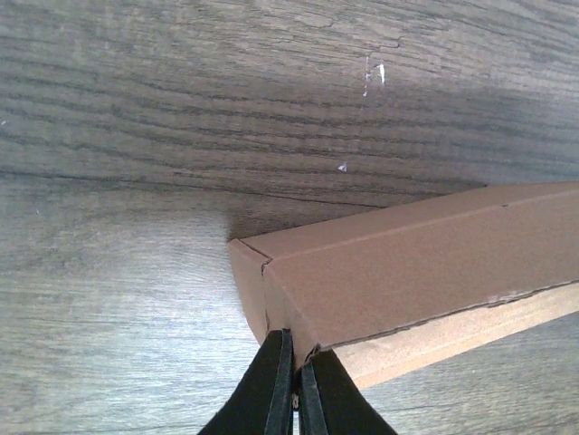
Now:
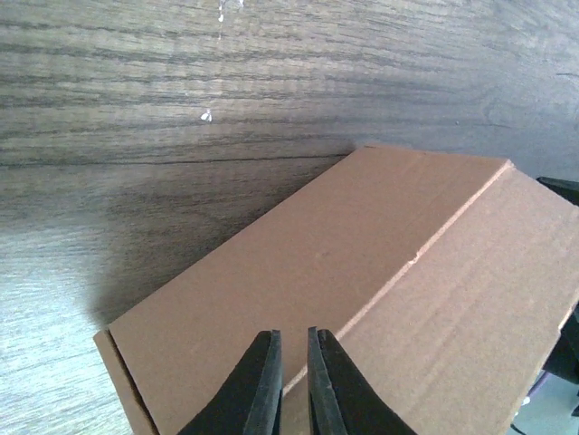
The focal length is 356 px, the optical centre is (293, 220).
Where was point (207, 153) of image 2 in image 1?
[339, 197]
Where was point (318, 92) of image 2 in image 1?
[442, 156]
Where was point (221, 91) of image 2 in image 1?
[357, 149]
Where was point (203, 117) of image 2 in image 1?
[340, 168]
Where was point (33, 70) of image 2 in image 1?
[232, 126]
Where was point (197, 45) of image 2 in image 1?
[343, 113]
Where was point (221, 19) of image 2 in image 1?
[365, 94]
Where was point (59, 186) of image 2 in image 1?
[230, 206]
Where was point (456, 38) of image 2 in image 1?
out of view
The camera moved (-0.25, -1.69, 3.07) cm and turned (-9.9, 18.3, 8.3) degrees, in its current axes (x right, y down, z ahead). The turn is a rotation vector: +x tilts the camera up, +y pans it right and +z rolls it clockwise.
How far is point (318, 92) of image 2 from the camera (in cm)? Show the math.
Match in image 1: (442, 156)
Lens distortion: small
With the camera's turn undone = (442, 156) rotated by (9.9, -18.3, -8.3) degrees = (310, 84)
Parallax in x = 310 - 318 = -8 px, too small to triangulate
Depth ≈ 21.0 cm
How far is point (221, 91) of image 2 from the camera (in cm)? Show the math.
Match in image 1: (357, 149)
Lens distortion: small
With the camera's turn undone = (357, 149) rotated by (9.9, -18.3, -8.3) degrees = (227, 81)
Parallax in y = 81 - 91 = -10 px
Pixels from centre = 81 - 220 = -139 px
Depth = (focal length × move down - pixels from centre × move ahead) / parallax = (356 × (-1.69) - (-139) × 3.07) / (-10) = (-601.64 - (-426.73)) / (-10) = -174.91 / (-10) = 17.5 cm
